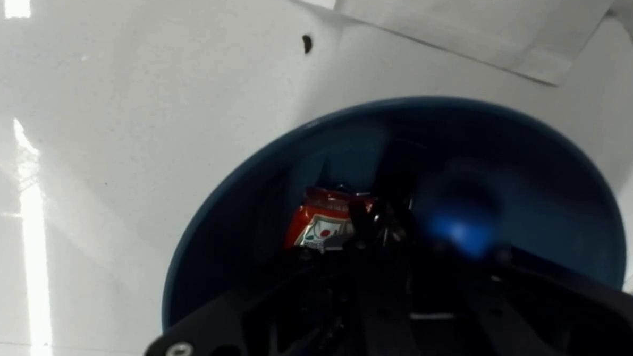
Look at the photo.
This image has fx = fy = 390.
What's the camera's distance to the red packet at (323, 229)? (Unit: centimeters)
17.5
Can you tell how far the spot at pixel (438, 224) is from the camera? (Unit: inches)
7.0
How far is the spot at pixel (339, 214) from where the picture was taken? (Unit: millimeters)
174
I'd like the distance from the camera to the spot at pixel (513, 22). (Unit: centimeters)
16.9
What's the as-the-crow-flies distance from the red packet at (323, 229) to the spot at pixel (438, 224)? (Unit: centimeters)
5.2
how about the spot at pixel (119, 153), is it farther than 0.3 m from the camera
No
